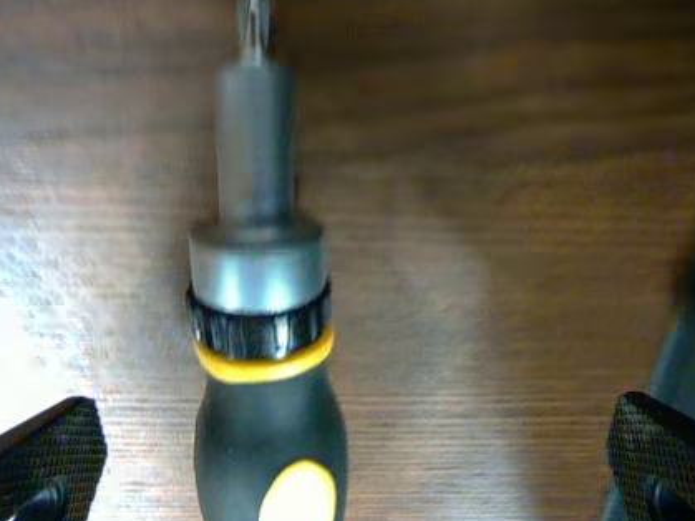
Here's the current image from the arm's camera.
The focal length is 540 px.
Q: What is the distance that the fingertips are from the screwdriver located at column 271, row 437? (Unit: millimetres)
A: 15
